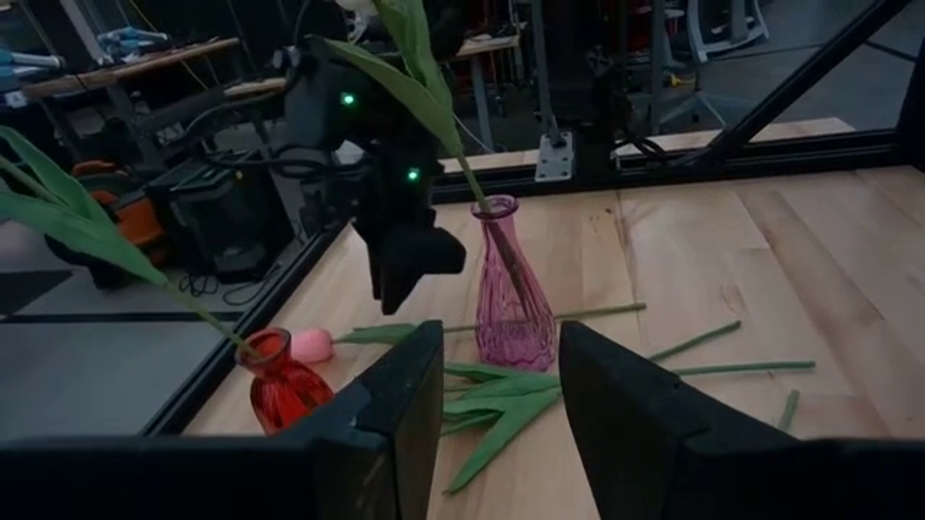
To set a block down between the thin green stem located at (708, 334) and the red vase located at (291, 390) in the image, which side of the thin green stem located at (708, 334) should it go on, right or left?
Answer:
left
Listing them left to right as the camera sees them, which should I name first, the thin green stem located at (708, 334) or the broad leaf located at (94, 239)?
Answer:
the broad leaf
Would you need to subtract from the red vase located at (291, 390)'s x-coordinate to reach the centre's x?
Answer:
no
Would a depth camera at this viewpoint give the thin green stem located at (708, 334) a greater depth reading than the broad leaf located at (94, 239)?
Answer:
yes
